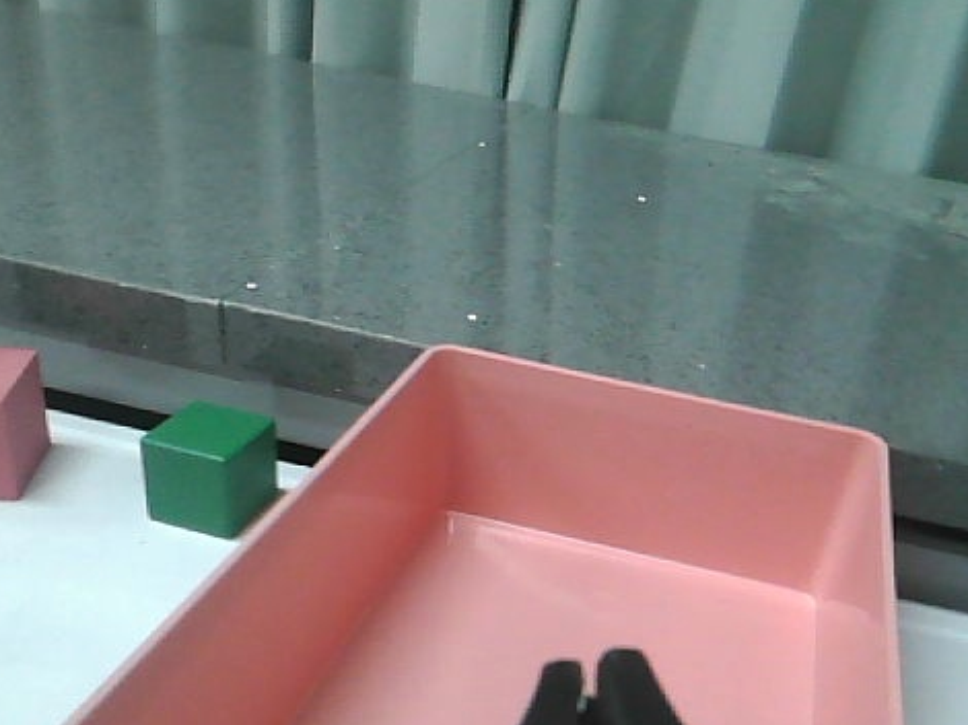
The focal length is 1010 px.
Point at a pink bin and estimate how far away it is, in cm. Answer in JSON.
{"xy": [513, 515], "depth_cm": 55.3}
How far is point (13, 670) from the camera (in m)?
0.436
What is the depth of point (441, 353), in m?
0.517
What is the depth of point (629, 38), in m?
0.958
